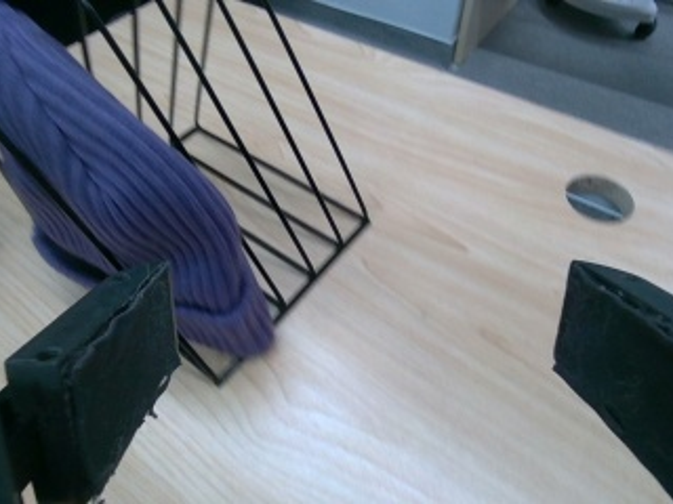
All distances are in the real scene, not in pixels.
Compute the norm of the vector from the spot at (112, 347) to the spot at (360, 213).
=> About 28.8 centimetres, straight-line.
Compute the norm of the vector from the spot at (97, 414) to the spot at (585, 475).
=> About 25.9 centimetres, straight-line.
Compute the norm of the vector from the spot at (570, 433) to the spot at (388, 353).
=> About 10.9 centimetres, straight-line.
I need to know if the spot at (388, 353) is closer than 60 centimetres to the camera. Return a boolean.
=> true
